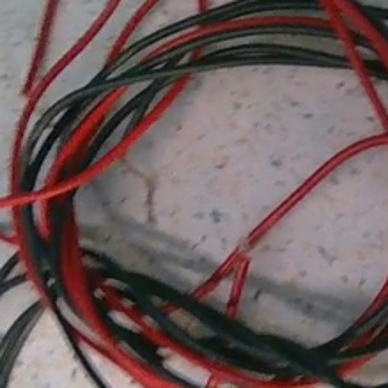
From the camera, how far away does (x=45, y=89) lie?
0.262m

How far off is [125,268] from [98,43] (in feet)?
0.290

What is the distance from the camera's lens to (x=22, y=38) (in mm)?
280

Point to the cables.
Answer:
(305,190)

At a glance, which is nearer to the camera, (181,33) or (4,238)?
(181,33)

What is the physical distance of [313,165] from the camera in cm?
21.1

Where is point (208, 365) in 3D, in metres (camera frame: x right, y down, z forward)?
(0.004, 0.048, 0.200)

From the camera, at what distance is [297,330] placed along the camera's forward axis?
0.681 feet

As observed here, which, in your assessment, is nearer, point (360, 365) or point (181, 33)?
point (360, 365)

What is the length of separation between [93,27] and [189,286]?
0.305 ft

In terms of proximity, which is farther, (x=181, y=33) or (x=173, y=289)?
(x=181, y=33)

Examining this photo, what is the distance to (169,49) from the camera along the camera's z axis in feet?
0.732

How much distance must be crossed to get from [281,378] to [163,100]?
0.096 metres

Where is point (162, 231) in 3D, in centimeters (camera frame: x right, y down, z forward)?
(-1.0, 1.2, 23.7)

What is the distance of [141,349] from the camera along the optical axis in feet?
0.698

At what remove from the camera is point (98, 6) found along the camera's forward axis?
0.264m

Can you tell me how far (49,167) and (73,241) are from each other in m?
0.040

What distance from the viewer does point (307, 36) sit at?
0.214 m
